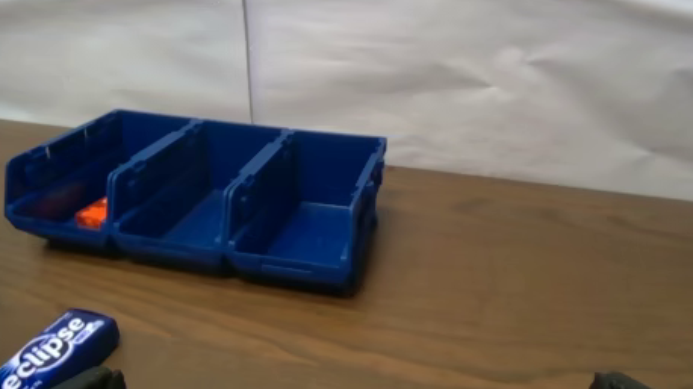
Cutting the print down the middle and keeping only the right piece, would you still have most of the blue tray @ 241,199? no
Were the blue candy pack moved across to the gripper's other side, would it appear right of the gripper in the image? yes
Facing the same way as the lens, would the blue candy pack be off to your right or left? left
